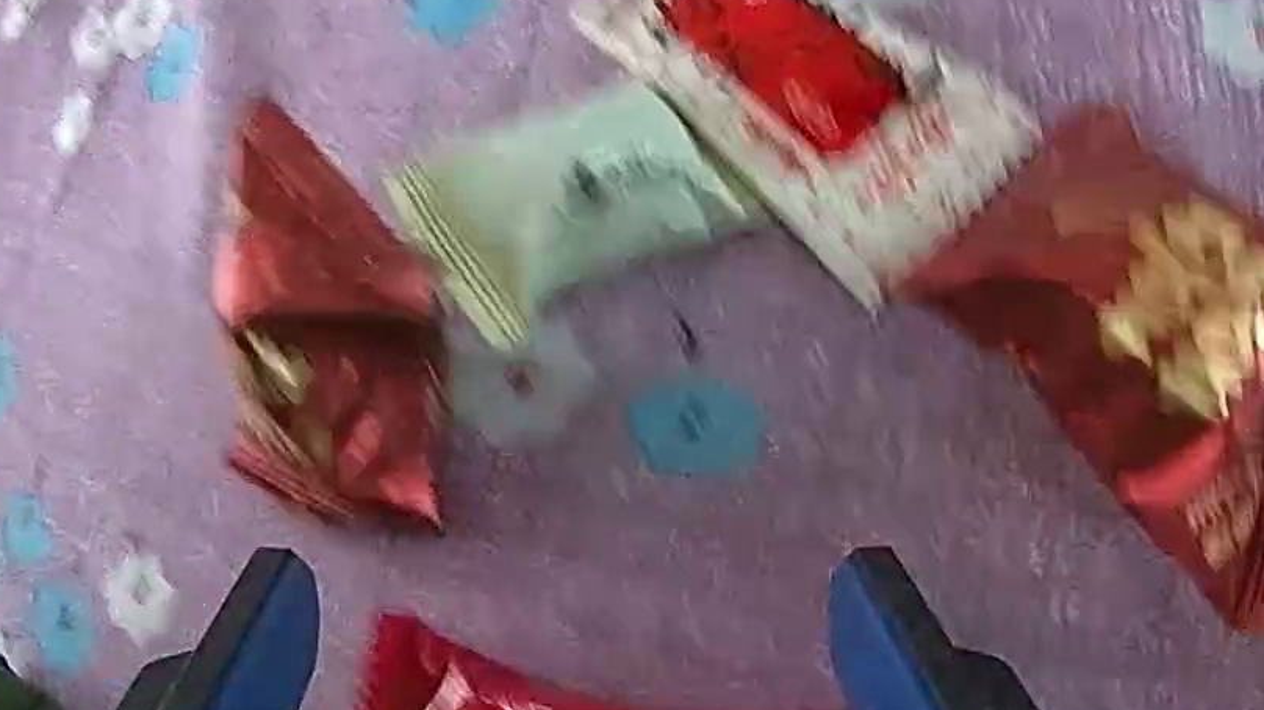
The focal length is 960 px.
[request] After turning the printed photo 360 degrees, which side of the pale green packet located at x=573, y=216 is the dark red packet located at x=330, y=333 on, left or right?
[reply] left
[request] From the viewpoint of someone looking out from the camera, is the larger red foil bag located at x=1167, y=349 on their right or left?
[reply] right
[request] Which side of the dark red packet located at x=330, y=333, right or left as the camera sees it, would you poke so that it slides farther from the pale green packet located at x=573, y=216?
[reply] right
